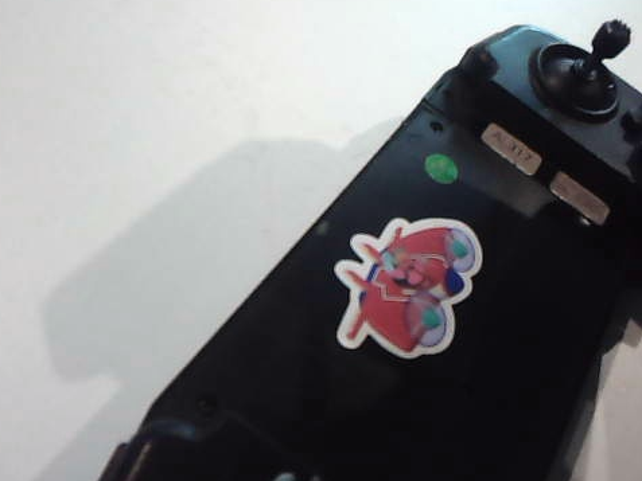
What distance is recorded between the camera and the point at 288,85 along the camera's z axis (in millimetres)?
207

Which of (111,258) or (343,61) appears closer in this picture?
(111,258)

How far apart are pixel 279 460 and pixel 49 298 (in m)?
0.072

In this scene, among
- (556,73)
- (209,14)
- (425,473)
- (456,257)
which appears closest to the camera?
(425,473)

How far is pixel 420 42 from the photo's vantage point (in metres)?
0.239

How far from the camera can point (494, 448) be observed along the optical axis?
0.135 meters

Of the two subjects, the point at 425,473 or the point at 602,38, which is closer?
the point at 425,473

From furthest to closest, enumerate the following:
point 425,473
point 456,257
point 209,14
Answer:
point 209,14 > point 456,257 > point 425,473

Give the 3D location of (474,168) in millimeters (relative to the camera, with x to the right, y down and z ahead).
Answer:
(45, -21, 177)

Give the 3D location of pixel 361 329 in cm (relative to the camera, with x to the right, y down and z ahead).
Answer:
(0.9, 2.1, 14.1)

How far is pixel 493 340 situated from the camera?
0.488 ft

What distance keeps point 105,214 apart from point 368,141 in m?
0.087

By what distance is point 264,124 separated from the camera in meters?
0.197

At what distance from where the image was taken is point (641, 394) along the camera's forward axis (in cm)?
19.2

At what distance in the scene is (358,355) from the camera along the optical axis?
13.8 centimetres

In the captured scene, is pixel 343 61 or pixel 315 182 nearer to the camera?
pixel 315 182

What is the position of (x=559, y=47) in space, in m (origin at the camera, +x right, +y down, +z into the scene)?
(0.077, -0.062, 0.196)

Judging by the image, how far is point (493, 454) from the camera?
0.439 ft

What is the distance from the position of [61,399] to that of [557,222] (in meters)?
0.138

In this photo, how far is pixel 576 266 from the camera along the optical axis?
0.168 meters

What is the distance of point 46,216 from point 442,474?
0.116 metres

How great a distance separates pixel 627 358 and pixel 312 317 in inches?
4.74

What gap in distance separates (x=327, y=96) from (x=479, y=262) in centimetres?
8.5
